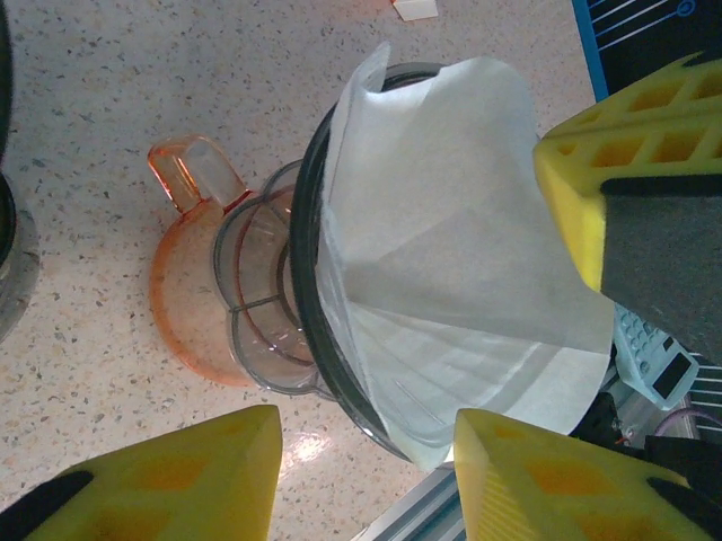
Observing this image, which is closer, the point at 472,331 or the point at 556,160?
the point at 556,160

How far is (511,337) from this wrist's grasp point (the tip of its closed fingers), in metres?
0.067

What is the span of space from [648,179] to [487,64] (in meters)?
0.049

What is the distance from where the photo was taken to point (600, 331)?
0.461 ft

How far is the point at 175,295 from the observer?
222mm

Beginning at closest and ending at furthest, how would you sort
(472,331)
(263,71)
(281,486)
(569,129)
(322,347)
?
(322,347), (569,129), (472,331), (281,486), (263,71)

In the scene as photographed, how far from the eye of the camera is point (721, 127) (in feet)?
0.271

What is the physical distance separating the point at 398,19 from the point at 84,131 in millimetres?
250

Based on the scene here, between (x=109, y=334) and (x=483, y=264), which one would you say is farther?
(x=109, y=334)

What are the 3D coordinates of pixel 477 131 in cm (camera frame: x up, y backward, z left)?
(3.9, -12.4, -3.3)

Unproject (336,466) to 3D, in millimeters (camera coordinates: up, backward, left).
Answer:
(-122, -271, 15)

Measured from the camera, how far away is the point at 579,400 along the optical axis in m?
0.139

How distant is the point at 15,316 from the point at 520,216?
0.192m

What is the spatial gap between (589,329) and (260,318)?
110 mm

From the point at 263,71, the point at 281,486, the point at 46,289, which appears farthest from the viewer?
the point at 263,71

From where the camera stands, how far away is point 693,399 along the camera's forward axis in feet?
1.971

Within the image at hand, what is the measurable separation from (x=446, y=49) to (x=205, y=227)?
270 millimetres

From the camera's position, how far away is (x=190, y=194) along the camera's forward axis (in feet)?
0.685

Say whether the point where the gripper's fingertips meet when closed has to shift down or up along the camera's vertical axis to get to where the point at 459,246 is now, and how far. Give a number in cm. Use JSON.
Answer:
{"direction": "up", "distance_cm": 4.2}

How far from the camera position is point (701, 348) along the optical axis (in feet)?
0.328

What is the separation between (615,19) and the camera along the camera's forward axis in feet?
1.816

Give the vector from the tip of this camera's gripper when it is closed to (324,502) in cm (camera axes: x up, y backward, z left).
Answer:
(-10.6, -17.0, 2.3)

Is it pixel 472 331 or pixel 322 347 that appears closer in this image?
pixel 322 347

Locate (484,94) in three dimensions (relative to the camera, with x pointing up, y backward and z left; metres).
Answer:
(0.047, -0.117, -0.033)

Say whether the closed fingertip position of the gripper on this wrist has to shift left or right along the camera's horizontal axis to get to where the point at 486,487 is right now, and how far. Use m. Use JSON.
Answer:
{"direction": "right", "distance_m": 0.019}

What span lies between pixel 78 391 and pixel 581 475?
21.0 centimetres

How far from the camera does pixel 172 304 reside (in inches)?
8.62
